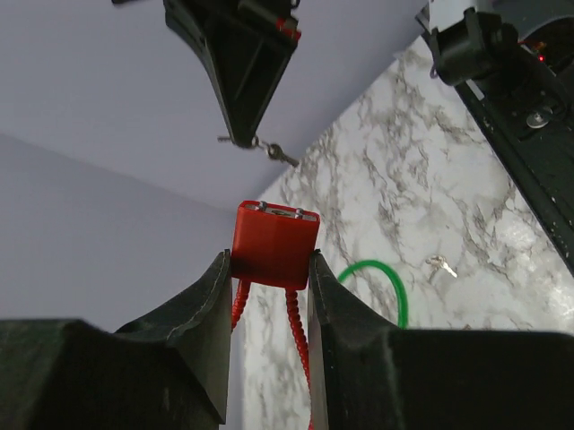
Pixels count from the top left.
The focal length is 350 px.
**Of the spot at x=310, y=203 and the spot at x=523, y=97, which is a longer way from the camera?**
spot at x=310, y=203

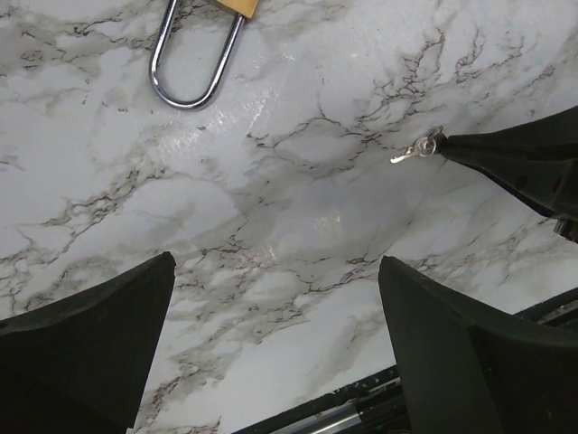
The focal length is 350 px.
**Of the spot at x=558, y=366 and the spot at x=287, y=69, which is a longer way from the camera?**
spot at x=287, y=69

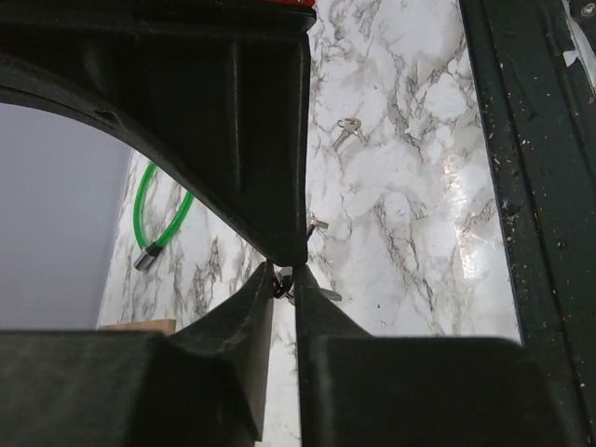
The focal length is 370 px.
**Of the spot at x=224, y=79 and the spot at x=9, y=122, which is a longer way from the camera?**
spot at x=9, y=122

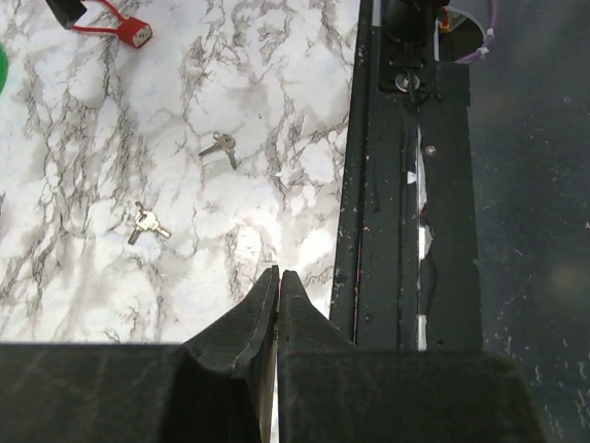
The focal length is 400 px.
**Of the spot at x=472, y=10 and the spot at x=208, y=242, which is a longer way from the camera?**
spot at x=472, y=10

